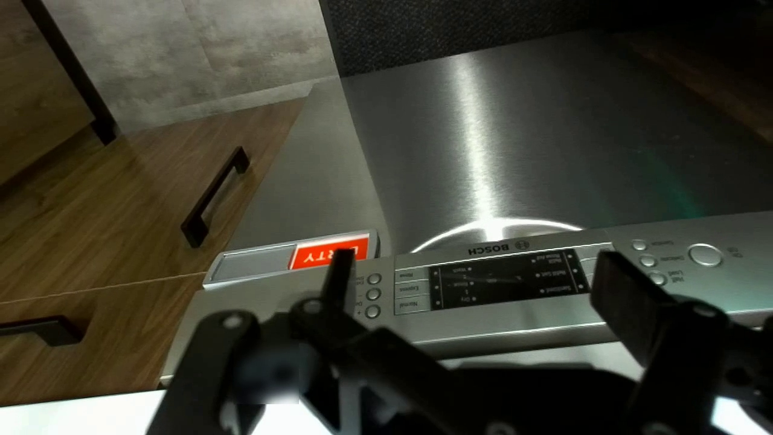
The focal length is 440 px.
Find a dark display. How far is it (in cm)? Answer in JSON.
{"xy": [511, 279], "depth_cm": 35.5}
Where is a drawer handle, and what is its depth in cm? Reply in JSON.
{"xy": [211, 193], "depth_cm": 60.4}
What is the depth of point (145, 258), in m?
0.558
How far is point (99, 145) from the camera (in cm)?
100.4
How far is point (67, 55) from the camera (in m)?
0.980
